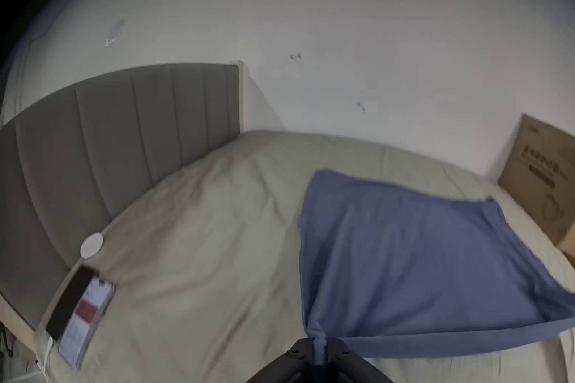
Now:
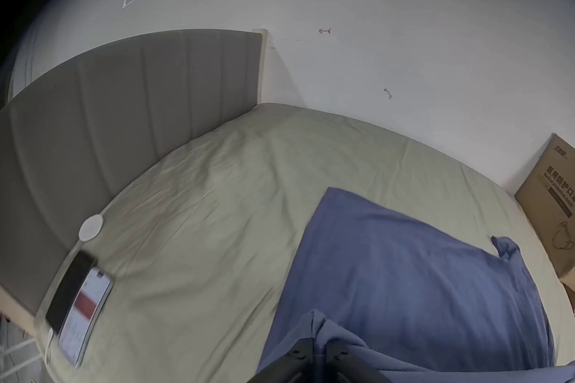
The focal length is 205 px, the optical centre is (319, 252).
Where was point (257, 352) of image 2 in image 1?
[261, 335]
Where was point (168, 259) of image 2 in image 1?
[169, 262]
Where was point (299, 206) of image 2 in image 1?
[290, 207]
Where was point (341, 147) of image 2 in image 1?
[323, 159]
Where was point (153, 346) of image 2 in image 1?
[153, 342]
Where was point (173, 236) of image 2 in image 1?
[172, 244]
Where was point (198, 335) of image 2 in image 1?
[200, 325]
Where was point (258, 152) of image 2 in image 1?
[247, 170]
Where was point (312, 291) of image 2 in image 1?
[311, 274]
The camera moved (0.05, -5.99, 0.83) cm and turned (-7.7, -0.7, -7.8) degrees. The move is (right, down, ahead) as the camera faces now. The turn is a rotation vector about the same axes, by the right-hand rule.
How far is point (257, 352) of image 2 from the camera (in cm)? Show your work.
Match in image 1: (261, 335)
Lens distortion: too large to triangulate
Estimated depth ≈ 20.4 cm
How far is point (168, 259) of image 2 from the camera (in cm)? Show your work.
Match in image 1: (169, 262)
Lens distortion: too large to triangulate
Estimated depth ≈ 24.8 cm
